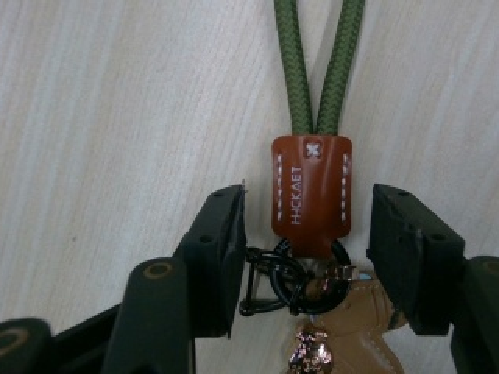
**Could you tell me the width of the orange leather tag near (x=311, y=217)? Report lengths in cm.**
My estimate is 2.4 cm.

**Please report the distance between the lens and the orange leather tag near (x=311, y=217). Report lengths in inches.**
Estimated at 4.0 in.

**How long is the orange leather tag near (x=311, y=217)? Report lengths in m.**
Roughly 0.035 m.

